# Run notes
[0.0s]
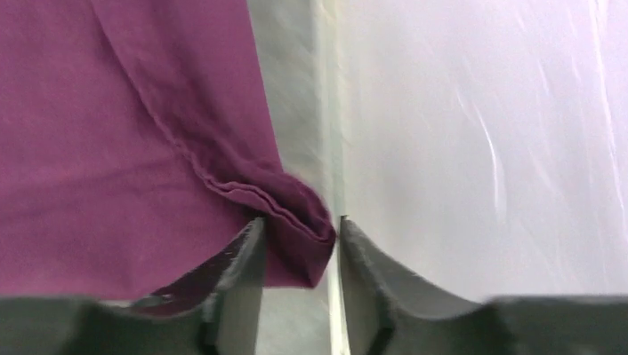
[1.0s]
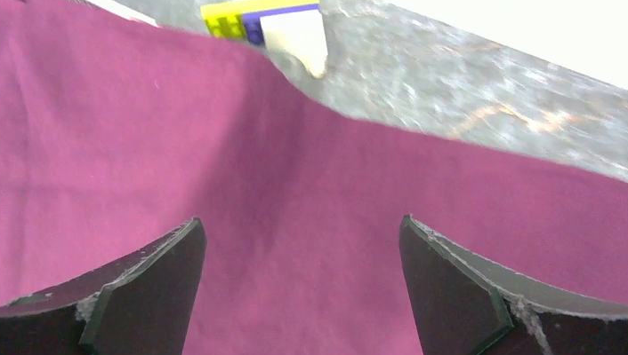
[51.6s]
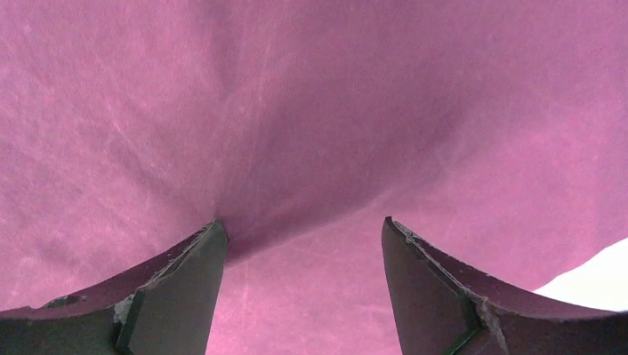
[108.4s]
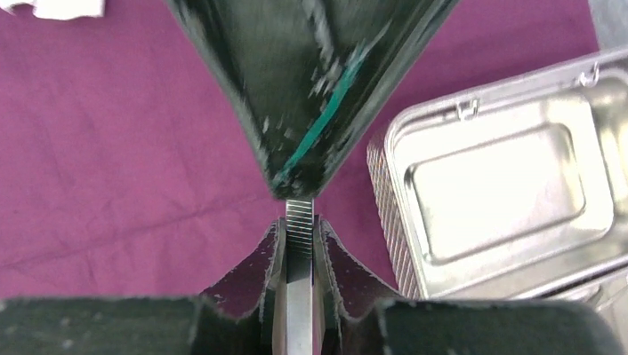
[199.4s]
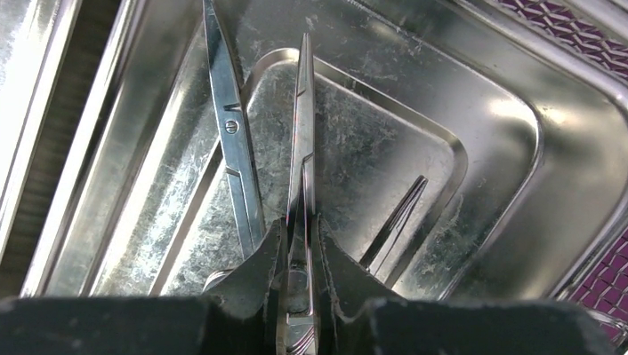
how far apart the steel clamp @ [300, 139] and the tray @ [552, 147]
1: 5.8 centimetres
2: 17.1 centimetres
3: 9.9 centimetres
3
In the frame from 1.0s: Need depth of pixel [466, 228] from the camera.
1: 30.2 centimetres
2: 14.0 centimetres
1
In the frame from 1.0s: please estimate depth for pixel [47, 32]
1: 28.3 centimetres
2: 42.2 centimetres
1
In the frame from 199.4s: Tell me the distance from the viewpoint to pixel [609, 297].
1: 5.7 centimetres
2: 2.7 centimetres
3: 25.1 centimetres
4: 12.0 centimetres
4
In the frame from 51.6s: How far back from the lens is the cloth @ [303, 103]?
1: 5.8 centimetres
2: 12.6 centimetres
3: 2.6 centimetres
2
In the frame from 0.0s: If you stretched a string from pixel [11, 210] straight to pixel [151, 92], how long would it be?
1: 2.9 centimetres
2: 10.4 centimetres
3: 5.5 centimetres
2
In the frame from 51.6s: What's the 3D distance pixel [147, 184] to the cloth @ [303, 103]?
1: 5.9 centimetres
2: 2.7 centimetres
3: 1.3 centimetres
1
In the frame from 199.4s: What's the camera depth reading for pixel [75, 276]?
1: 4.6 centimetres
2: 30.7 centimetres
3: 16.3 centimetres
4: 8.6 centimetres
3
